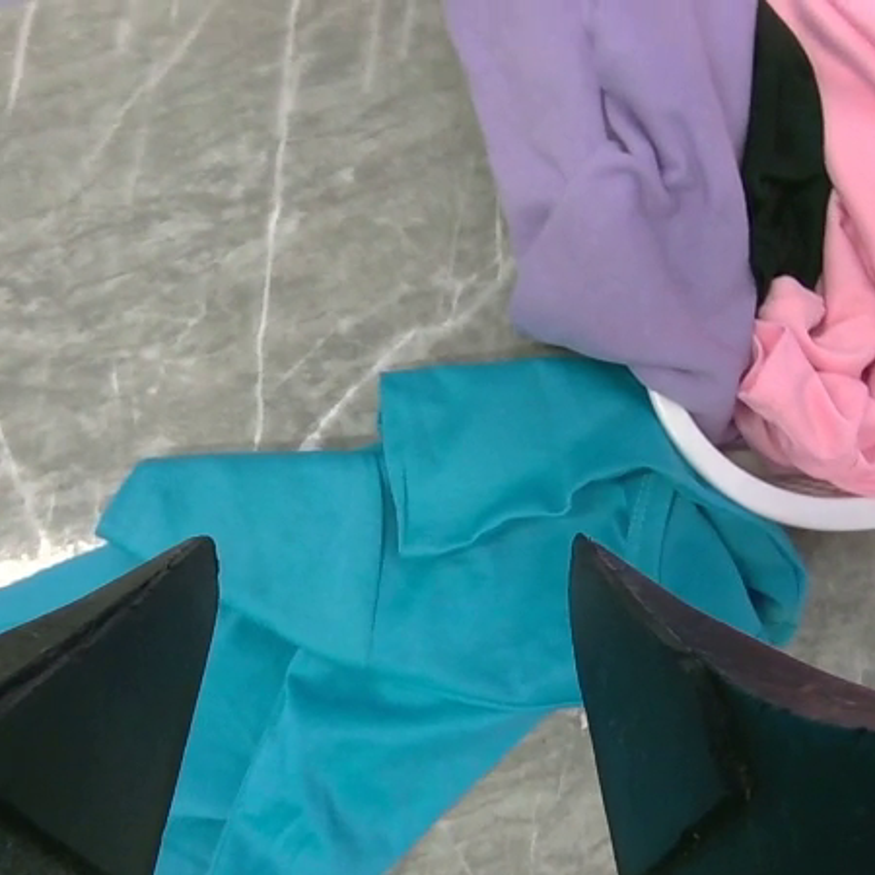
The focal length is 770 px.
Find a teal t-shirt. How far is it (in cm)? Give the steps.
Position in the image: (518, 467)
Edge pixels: (190, 457), (414, 842)
Span in the image = √((414 - 190)² + (842 - 457)²) = 445 px
Physical span ≈ 20.5 cm
Distance from the camera = focal length × physical span / span in the image = 770 × 20.5 / 445 = 35.5 cm
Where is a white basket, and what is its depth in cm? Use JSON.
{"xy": [770, 496], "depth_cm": 28.6}
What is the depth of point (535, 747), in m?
0.36
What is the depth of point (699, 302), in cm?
28.8
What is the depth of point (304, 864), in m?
0.33
